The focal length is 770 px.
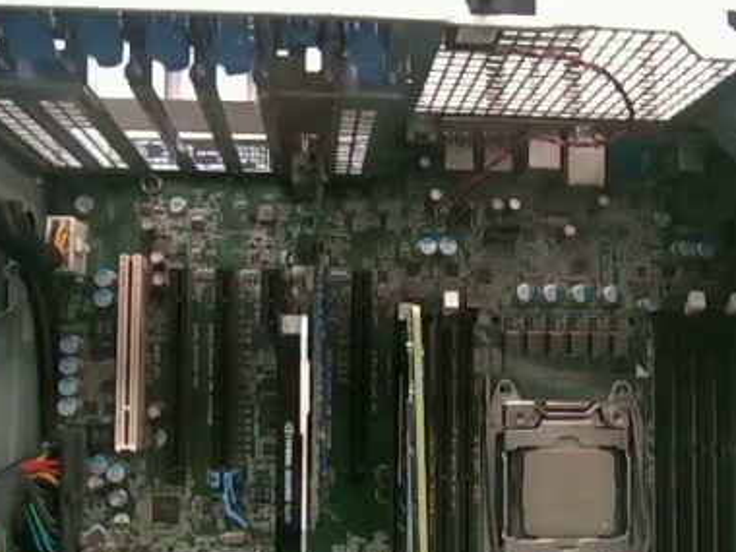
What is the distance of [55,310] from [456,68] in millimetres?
200

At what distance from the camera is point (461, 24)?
0.710ft

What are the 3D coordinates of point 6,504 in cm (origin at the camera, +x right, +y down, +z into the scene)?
(-13.0, 8.2, 26.9)

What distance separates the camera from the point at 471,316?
350 millimetres

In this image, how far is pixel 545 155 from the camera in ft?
1.119

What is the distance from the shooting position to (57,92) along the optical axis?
0.253m

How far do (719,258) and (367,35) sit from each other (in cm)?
22.5

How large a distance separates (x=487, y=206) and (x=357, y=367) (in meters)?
0.097

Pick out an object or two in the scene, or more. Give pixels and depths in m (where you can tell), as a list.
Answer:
- ram (417, 452)
- socket (566, 489): 0.342 m

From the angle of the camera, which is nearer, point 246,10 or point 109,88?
point 246,10

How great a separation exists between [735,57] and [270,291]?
0.203 meters

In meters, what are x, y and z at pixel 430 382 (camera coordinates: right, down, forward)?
(0.028, 0.048, 0.343)

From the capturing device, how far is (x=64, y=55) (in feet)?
0.803

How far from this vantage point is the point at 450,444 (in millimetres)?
346

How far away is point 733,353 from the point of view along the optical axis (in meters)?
0.364

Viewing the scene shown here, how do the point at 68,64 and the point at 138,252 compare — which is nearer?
the point at 68,64

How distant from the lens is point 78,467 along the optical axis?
326mm

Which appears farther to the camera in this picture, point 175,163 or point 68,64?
point 175,163
